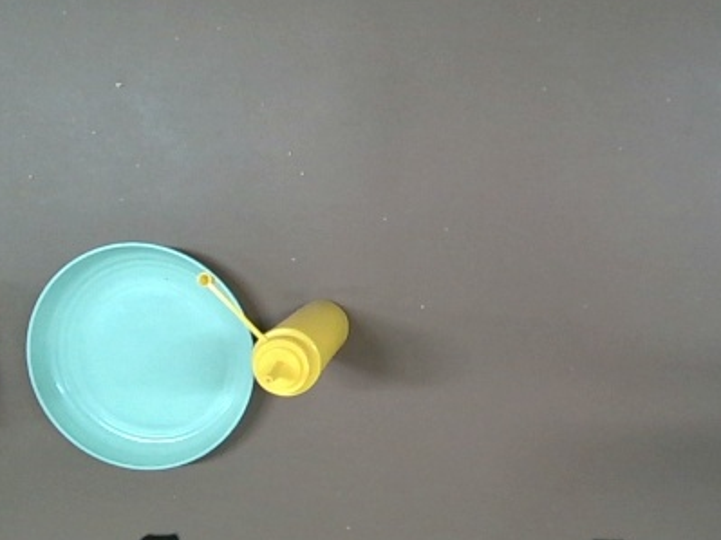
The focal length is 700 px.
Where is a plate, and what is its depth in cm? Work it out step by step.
Position in the image: (138, 356)
Edge pixels: (75, 261), (199, 456)
Span in pixels = √((199 − 75)² + (456 − 261)²) = 231 px
True span ≈ 19.7 cm
Depth = focal length × true span ÷ span in pixels = 700 × 19.7 ÷ 231 = 59.7 cm
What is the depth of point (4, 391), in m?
0.628
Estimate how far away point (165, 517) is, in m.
0.639
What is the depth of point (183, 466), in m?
0.632
